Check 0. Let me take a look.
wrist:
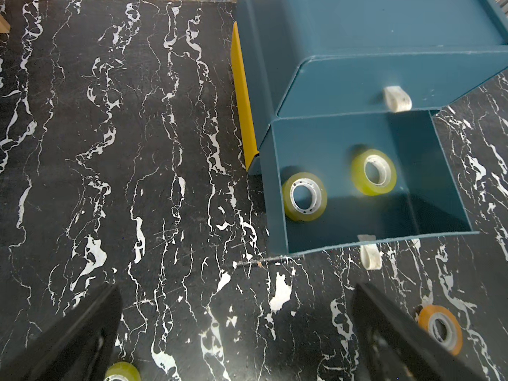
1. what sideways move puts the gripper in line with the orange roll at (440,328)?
right 26.3 centimeters
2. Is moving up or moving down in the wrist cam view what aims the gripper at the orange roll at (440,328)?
down
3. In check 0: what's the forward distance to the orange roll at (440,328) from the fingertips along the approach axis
about 13.1 centimeters
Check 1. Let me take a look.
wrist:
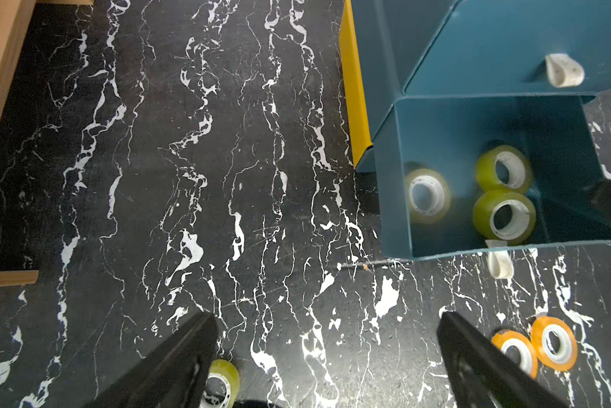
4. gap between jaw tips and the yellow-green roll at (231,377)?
about 21.1 centimeters
